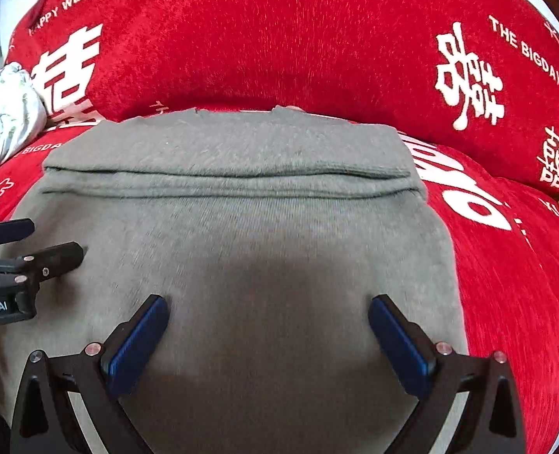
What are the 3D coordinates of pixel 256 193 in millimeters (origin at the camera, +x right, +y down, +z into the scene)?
(-16, -23, 163)

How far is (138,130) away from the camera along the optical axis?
0.815 feet

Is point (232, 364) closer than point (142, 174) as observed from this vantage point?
Yes

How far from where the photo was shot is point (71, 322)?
0.296ft

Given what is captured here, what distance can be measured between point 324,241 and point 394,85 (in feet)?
1.004

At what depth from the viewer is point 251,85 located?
0.324 meters

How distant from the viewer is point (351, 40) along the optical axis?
0.841ft

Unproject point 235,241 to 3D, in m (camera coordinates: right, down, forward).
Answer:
(-0.025, 0.009, 0.136)

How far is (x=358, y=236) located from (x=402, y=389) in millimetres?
93

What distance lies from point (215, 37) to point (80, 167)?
27.2 cm

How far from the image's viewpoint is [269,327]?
102 millimetres

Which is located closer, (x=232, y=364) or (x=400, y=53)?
(x=232, y=364)

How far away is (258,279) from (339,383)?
0.065 m

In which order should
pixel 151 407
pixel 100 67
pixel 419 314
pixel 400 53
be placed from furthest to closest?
pixel 100 67 > pixel 400 53 > pixel 419 314 > pixel 151 407

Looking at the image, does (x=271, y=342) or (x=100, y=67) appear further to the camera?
(x=100, y=67)

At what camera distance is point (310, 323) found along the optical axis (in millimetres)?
105

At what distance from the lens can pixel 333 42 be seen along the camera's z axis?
0.862ft

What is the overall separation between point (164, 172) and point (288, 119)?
0.195m

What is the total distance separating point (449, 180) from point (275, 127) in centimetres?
22.2

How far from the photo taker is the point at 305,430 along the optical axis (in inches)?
2.78

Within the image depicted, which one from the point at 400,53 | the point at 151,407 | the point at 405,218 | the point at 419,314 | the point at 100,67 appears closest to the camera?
the point at 151,407

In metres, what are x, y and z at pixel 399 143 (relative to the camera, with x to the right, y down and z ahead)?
(0.132, -0.092, 0.228)

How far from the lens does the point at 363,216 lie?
0.156 m
